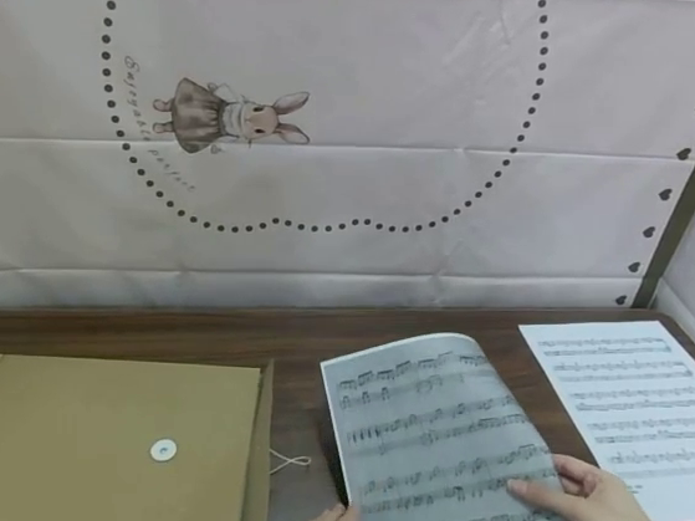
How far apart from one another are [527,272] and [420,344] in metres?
0.314

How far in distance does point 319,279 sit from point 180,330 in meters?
0.197

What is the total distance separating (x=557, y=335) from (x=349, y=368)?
1.106 feet

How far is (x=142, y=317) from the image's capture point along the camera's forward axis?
2.567 ft

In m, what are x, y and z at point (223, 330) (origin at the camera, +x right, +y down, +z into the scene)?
(-0.158, 0.097, 0.774)

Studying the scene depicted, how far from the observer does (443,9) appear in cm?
62.2

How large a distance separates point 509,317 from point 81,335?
55.7cm

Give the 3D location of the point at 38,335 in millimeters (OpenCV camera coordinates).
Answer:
(-376, 100, 731)

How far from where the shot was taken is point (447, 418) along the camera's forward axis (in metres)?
0.572

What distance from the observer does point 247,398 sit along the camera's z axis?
2.230 feet

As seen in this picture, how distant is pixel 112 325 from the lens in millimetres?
762

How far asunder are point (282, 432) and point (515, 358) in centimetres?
30.8

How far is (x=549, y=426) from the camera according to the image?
0.700m

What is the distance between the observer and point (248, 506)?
567 millimetres

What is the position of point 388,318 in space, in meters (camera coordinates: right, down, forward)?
(0.056, 0.087, 0.839)

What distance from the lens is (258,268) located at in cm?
80.3

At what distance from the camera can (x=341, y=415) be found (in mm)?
606
